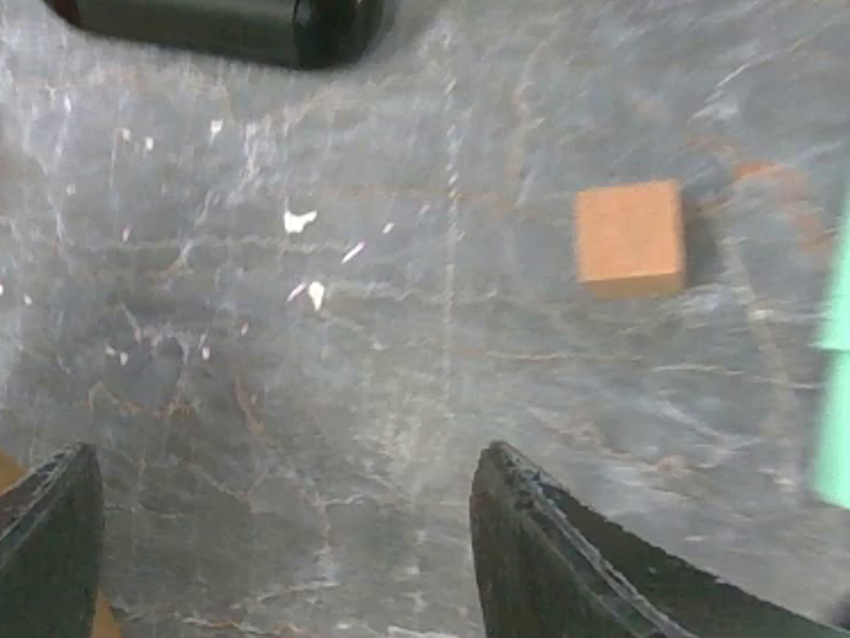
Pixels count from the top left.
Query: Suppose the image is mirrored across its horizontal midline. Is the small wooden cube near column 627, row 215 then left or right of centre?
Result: right
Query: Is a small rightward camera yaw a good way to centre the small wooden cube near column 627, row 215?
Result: yes
